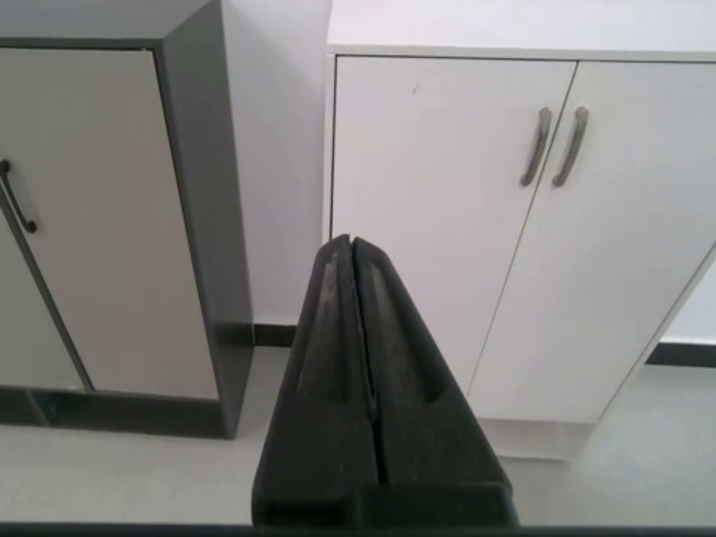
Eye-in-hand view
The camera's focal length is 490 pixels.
camera to the spot at pixel (621, 302) distance pls
No need to be exact. Reply in plain English.
The distance from the camera to the spot at pixel (621, 302) is 0.70 metres.
camera to the spot at pixel (448, 163) distance pls
No need to be exact. Reply in plain English.
The distance from the camera to the spot at pixel (448, 163) is 0.57 metres.
camera to the spot at pixel (220, 296) distance pls
No need to be exact. Reply in plain English.
The distance from the camera to the spot at pixel (220, 296) is 0.78 metres.
camera to the spot at pixel (703, 463) distance pls
No need to be exact. Reply in plain English.
The distance from the camera to the spot at pixel (703, 463) is 1.00 metres.
